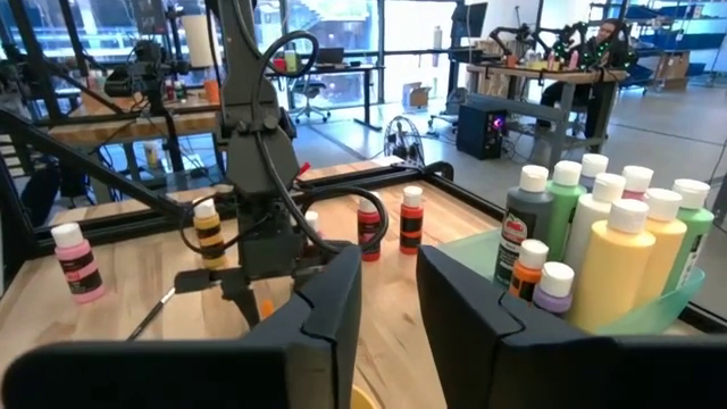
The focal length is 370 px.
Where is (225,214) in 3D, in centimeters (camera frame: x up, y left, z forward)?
(-2.4, 24.7, 66.9)

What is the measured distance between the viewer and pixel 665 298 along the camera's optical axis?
0.357 m

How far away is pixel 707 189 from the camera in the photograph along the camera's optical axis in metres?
0.353

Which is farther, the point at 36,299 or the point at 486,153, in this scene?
the point at 486,153

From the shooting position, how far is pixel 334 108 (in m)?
5.229

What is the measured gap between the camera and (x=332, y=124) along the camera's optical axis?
4.996 metres

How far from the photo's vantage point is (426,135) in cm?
434.6

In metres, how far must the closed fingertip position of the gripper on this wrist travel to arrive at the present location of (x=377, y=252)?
0.437

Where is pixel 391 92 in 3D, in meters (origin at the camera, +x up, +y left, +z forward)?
(1.575, -0.437, 5.371)

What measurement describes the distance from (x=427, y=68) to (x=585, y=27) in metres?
2.367

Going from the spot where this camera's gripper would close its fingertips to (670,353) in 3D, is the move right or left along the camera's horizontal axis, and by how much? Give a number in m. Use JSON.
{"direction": "right", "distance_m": 0.019}

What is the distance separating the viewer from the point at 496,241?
1.587ft

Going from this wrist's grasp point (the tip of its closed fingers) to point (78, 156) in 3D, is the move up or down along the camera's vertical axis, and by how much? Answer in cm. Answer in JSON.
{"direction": "up", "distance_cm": 8.3}

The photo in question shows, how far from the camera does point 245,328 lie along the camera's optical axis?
0.416 metres

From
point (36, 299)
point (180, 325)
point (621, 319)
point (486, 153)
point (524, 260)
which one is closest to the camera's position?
point (621, 319)

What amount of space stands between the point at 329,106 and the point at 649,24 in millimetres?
4201

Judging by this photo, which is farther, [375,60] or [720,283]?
[375,60]

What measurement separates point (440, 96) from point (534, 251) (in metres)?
5.403

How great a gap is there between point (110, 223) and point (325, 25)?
4.639 meters

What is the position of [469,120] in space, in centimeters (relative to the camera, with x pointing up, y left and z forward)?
(77.8, -105.7, 359.3)

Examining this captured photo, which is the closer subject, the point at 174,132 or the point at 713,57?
the point at 174,132

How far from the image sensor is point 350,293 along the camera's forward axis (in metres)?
0.075

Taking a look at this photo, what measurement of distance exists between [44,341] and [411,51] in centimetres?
522.0

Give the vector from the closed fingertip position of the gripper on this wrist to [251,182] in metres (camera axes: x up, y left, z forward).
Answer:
(0.034, 0.104, 0.204)

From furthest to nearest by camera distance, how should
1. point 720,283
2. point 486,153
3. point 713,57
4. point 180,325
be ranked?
point 713,57, point 486,153, point 720,283, point 180,325

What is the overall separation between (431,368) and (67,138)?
5.125ft

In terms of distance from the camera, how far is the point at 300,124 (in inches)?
196.79
